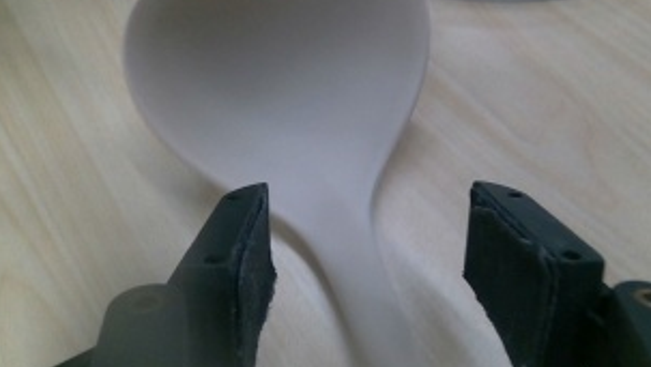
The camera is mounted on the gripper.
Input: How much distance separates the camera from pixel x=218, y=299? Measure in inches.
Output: Somewhere near 2.7 in.
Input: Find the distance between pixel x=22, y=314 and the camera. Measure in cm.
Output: Somewhere near 13.5 cm.
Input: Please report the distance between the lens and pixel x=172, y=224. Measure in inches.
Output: Somewhere near 5.8 in.
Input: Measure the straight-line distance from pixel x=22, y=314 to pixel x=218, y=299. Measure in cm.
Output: Just about 10.1 cm.
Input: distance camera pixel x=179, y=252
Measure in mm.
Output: I'd say 143 mm.
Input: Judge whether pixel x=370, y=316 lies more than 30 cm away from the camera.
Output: No.
